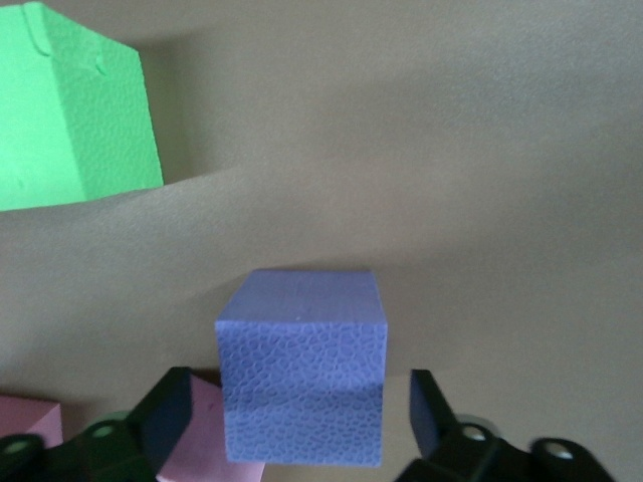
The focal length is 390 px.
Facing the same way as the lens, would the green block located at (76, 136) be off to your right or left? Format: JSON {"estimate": "left"}
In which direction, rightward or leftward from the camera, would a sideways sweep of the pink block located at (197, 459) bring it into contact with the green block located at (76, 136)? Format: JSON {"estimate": "leftward"}
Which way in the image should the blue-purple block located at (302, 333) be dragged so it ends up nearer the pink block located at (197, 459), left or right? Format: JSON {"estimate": "left"}
